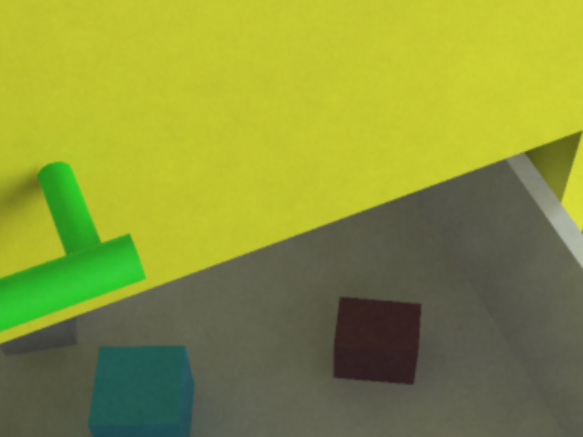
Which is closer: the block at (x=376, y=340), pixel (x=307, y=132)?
pixel (x=307, y=132)
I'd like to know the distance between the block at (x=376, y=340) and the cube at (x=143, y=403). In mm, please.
93
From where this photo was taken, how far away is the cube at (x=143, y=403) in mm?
392
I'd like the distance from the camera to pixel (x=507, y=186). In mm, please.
382
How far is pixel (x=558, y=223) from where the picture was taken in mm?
357
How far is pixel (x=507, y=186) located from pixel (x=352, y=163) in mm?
113
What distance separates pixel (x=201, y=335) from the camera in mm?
446
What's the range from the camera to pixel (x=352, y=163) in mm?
290
